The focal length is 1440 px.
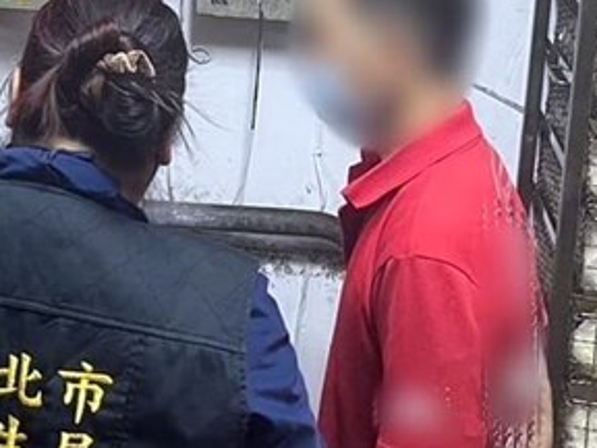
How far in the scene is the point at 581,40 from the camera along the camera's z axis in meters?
2.39

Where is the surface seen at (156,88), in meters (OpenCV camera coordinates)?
(-0.13, -0.12, 1.27)

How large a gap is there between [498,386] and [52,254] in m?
0.52

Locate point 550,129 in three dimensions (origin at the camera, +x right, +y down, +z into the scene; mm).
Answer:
(482, -184, 2873)

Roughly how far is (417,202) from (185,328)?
1.08 ft

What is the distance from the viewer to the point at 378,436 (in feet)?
4.80

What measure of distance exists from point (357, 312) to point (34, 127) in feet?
1.33

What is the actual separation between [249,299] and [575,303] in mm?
1360

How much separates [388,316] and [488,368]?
111mm

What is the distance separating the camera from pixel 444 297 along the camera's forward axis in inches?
54.8

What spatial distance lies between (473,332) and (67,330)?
409 mm

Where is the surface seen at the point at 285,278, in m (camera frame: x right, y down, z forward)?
(-0.03, 0.12, 3.08)

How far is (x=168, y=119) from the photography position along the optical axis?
1.28 meters

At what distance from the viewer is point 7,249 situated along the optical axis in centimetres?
120

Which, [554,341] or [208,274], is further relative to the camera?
[554,341]

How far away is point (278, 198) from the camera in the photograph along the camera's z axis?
3.07 m

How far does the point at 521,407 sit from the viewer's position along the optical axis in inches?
62.2

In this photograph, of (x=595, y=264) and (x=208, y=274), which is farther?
(x=595, y=264)

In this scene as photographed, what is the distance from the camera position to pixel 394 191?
1.47 meters

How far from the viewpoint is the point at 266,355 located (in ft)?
4.06
